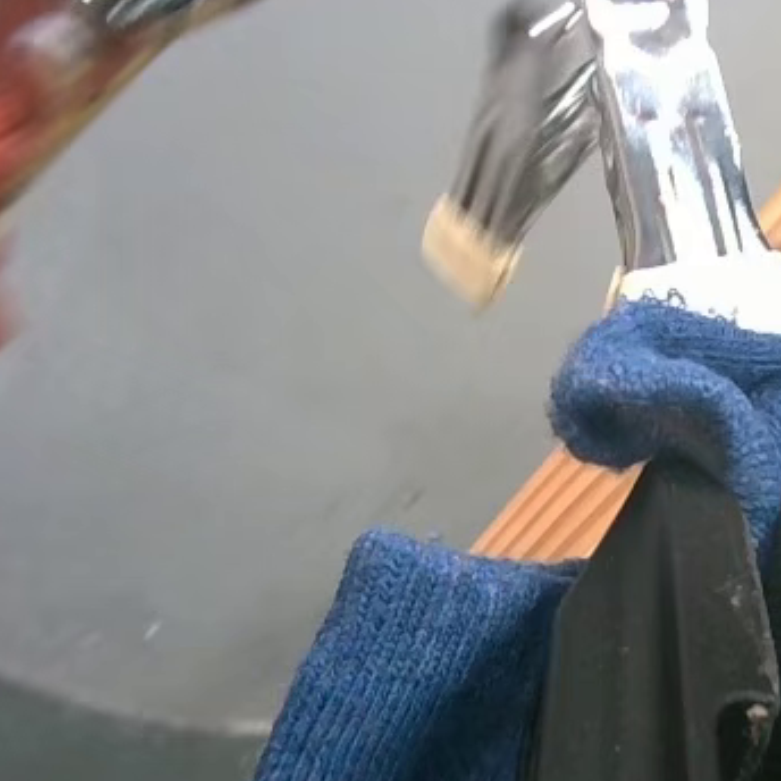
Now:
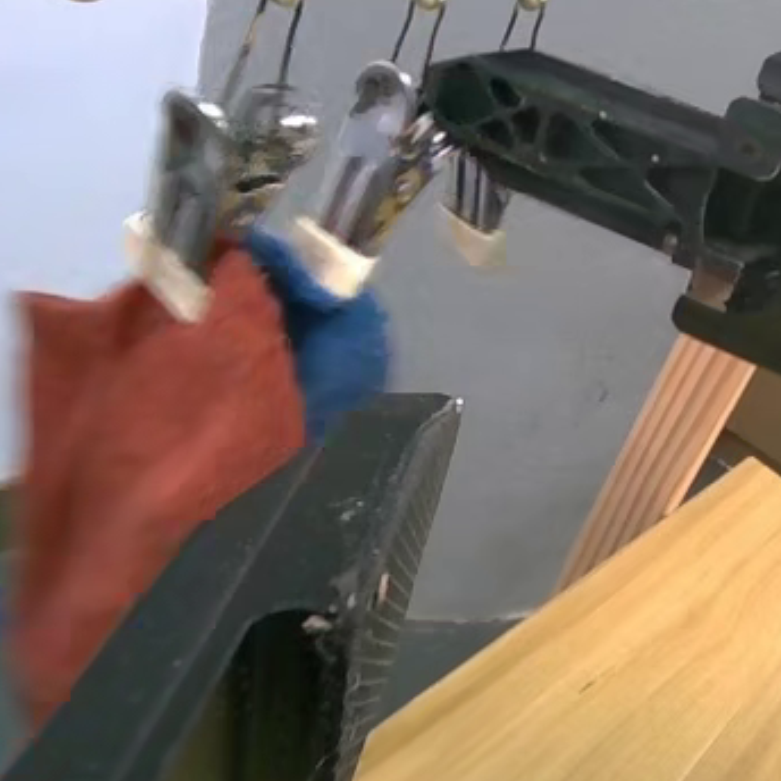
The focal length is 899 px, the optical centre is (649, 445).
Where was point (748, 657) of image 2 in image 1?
out of view
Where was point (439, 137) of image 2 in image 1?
moved
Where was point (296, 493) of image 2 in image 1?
on the gripper
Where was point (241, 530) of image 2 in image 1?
on the gripper
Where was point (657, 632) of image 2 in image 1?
out of view
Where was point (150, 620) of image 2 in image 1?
on the gripper
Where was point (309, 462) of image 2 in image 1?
on the gripper
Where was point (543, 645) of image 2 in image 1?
out of view
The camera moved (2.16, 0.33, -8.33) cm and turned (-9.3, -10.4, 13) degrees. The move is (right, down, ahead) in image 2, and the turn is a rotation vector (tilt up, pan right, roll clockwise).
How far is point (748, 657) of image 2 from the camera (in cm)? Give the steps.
Same point in image 1: out of view, so can't triangulate
Depth by eye ≈ 44.9 cm
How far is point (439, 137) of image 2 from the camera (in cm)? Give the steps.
Same point in image 1: it moved, so can't triangulate
Depth by eye ≈ 16.0 cm
